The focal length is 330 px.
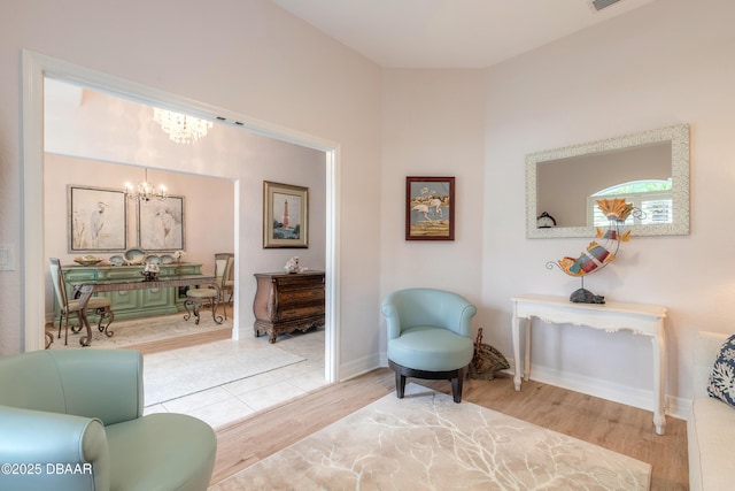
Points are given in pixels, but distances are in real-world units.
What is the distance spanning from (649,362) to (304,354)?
10.6 feet

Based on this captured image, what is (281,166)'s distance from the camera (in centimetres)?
519

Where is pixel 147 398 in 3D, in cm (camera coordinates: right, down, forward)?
(-180, 125, 273)

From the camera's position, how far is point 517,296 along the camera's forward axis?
10.3ft

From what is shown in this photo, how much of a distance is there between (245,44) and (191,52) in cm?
44

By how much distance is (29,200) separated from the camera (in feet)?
5.32

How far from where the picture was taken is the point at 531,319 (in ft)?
10.5

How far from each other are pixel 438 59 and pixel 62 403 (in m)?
3.76

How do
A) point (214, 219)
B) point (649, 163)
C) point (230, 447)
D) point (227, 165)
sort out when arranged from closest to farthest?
point (230, 447) → point (649, 163) → point (227, 165) → point (214, 219)

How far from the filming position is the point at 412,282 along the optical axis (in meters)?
3.54

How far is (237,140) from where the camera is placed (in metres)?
4.63

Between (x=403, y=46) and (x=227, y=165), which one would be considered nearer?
(x=403, y=46)

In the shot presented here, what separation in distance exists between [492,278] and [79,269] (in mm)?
5890

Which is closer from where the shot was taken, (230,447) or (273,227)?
(230,447)

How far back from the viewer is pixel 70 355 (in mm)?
1425

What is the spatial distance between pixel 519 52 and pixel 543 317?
8.24 feet

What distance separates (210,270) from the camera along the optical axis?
7.08 metres

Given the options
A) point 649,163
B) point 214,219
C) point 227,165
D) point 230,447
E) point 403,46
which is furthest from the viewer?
point 214,219

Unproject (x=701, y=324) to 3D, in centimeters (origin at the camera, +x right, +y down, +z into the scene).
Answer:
(238, 56, 237)

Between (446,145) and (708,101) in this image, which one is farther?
(446,145)

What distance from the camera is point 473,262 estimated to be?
3490 millimetres

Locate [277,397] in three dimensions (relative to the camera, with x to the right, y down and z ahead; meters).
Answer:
(-0.76, 1.28, 2.80)

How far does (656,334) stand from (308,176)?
4.79m
